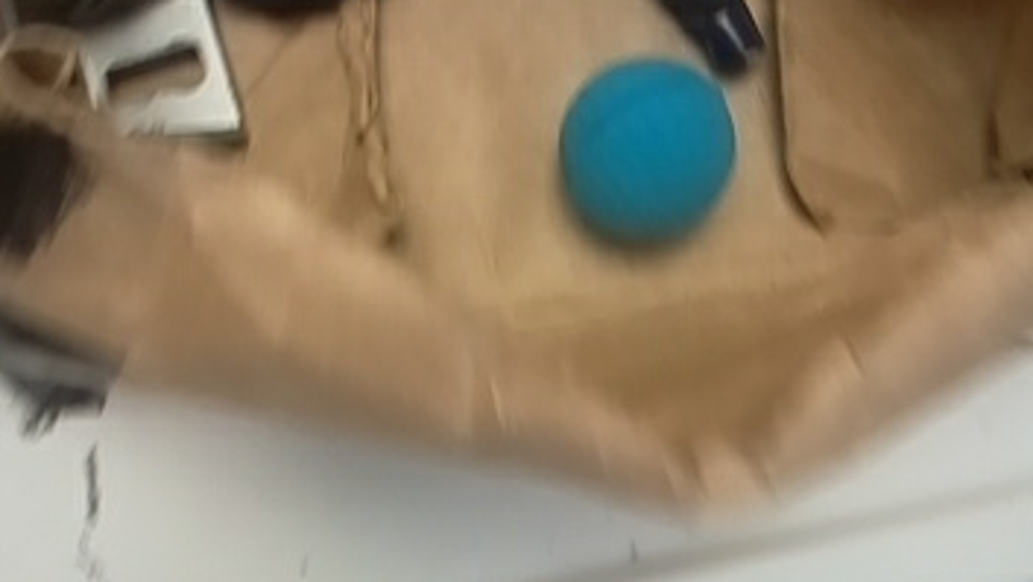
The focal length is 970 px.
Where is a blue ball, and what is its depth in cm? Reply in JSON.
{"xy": [645, 144], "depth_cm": 22.9}
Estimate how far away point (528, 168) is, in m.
0.247
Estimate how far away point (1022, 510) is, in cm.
23.6
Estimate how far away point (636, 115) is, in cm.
22.9
